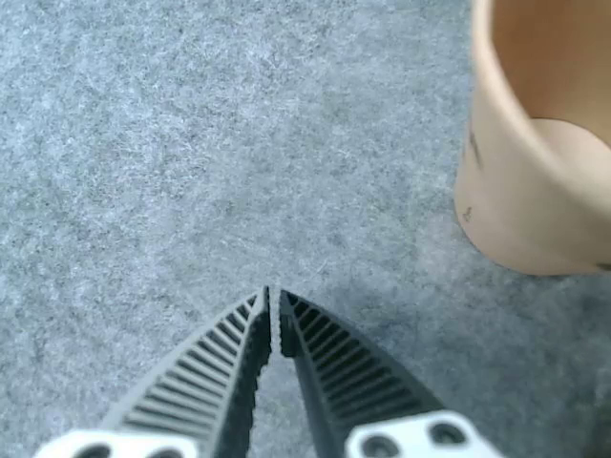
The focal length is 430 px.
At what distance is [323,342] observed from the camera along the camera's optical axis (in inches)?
3.95

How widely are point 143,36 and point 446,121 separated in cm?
11.4

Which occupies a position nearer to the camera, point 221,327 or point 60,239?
point 221,327

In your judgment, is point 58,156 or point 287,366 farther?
point 58,156

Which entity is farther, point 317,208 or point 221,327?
point 317,208

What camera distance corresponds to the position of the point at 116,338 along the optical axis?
0.14 metres

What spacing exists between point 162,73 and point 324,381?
0.12 meters

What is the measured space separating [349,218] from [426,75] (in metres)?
0.05

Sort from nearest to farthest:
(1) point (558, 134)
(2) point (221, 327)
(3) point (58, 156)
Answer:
(2) point (221, 327), (1) point (558, 134), (3) point (58, 156)

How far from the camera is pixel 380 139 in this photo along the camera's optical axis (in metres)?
0.14

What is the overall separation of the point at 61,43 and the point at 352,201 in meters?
0.13

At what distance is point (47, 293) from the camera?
0.15 metres

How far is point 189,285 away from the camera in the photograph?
0.14m

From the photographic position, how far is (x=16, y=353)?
0.15 m

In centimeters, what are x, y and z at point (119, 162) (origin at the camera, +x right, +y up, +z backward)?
(-6.5, 2.4, -15.3)

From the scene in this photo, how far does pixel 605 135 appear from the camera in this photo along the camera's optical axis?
0.13 meters

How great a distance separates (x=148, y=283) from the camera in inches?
5.67

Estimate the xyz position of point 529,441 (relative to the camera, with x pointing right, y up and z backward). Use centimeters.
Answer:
(6.4, -6.0, -12.2)

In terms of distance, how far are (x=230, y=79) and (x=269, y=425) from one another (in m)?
0.12

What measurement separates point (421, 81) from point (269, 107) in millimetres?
52

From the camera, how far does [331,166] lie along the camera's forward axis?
143mm

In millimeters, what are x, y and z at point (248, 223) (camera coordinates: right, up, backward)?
(-18, 2, -143)

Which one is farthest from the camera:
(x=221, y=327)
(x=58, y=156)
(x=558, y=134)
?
(x=58, y=156)
